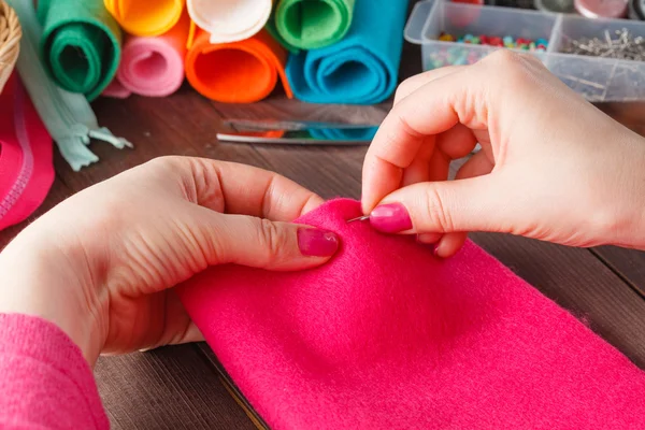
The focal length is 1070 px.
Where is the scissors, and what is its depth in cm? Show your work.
Position in the image: (297, 132)
Opposite edges: (217, 134), (374, 132)
Size in the image = √((374 − 217)² + (134 − 132)²) = 157 px
Real size ≈ 8.9 cm
Distance = focal length × real size ÷ size in the image = 1070 × 8.9 ÷ 157 = 60.7 cm
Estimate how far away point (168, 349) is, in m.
0.491
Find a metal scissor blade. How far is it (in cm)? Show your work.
Position in the image: (290, 125)
Opposite edges: (224, 124), (377, 126)
Size in the image = √((377 − 224)² + (126 − 124)²) = 153 px
Real size ≈ 8.8 cm
Distance = focal length × real size ÷ size in the image = 1070 × 8.8 ÷ 153 = 61.5 cm
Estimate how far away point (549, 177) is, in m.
0.444
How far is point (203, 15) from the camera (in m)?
0.611
